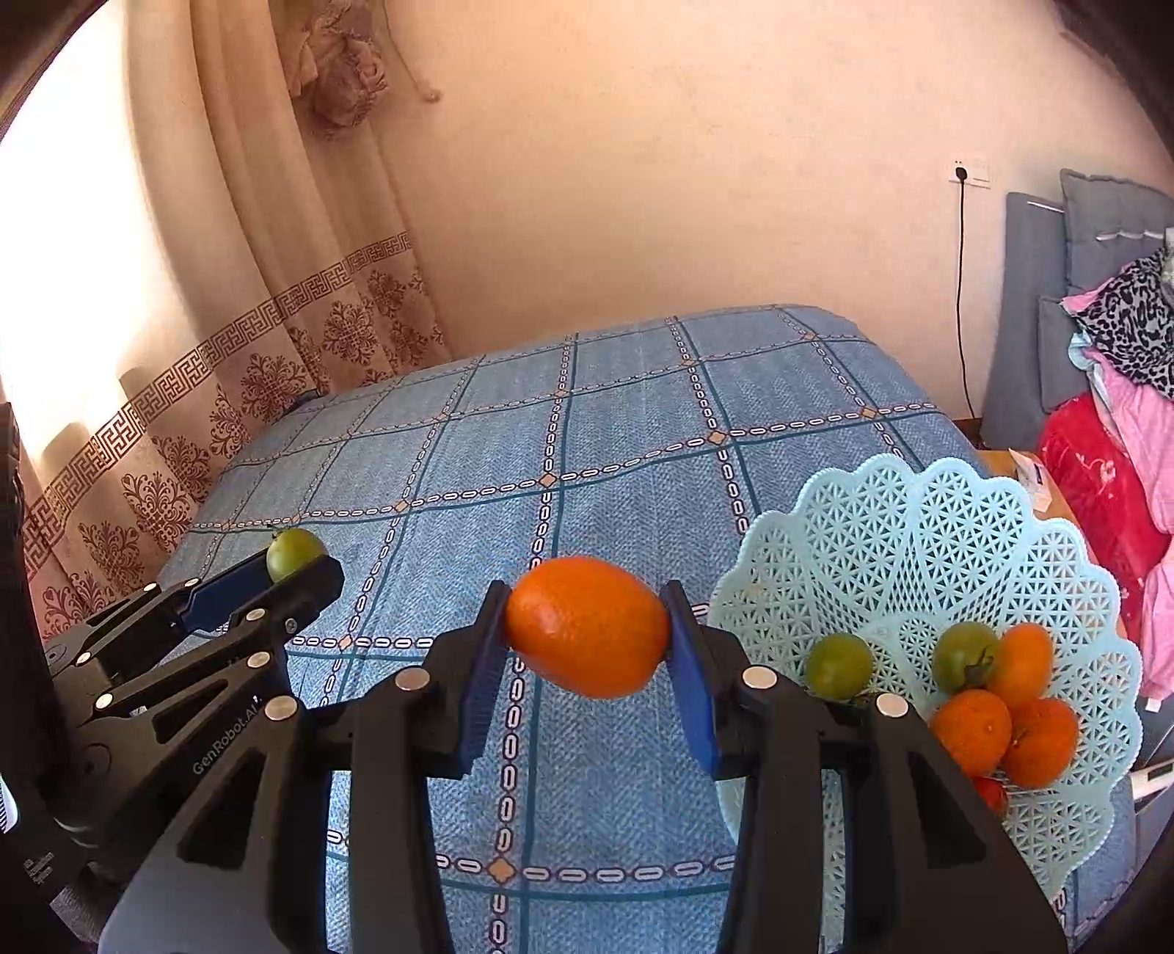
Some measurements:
* **farther from viewpoint the pale blue lattice basket seen at column 886, row 555 vs the orange fruit seen at column 585, row 624:** pale blue lattice basket
* **width (the orange fruit seen at column 585, row 624) (centimeters):** 4
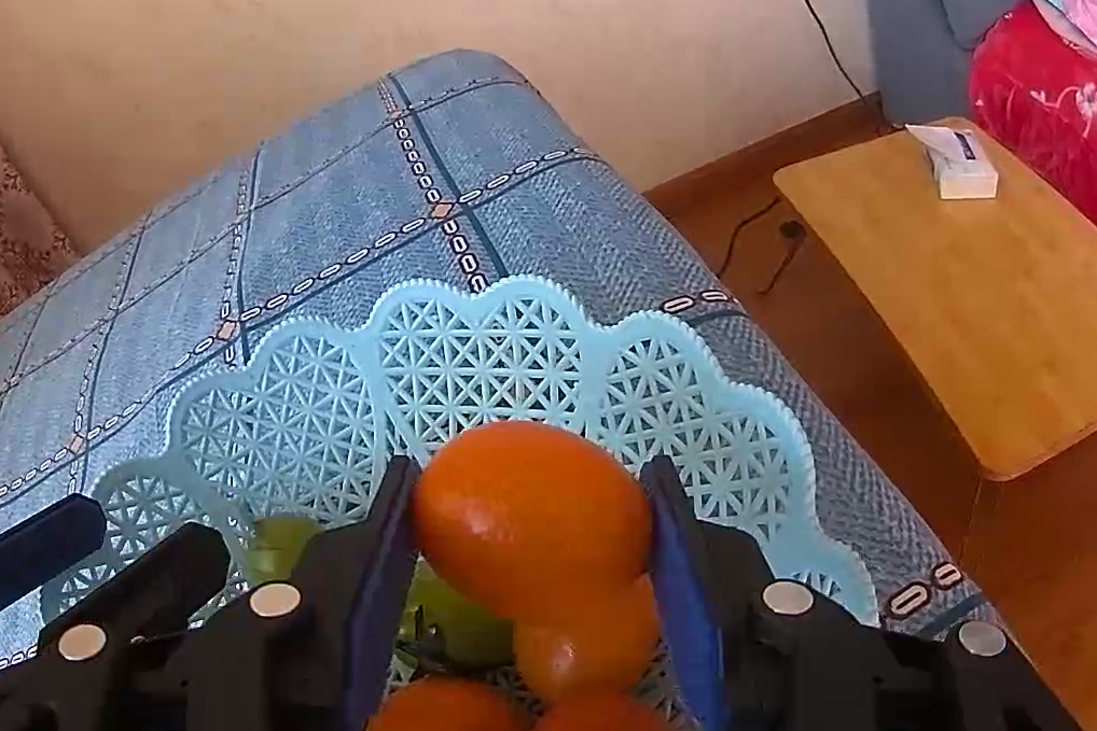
* **farther from viewpoint the small white box seen at column 960, row 165 vs the large orange citrus fruit seen at column 529, row 519:** small white box
* **width (the large orange citrus fruit seen at column 529, row 519) (centimeters):** 4
